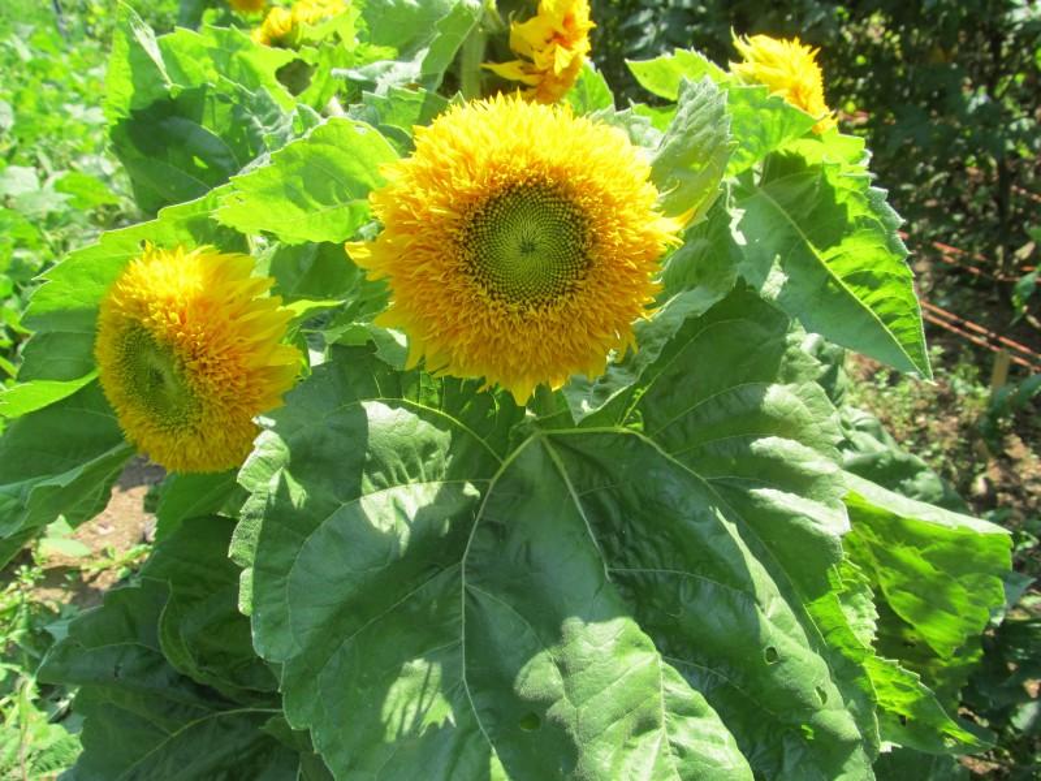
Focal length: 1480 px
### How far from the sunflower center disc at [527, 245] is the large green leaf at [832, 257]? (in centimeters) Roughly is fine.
18 cm

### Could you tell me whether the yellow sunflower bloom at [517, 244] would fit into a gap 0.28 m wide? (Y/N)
Y

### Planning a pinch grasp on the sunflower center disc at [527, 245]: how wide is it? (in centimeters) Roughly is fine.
5 cm

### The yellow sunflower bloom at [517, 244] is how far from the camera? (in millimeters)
607 mm

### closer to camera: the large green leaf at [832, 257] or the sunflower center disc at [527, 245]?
The sunflower center disc

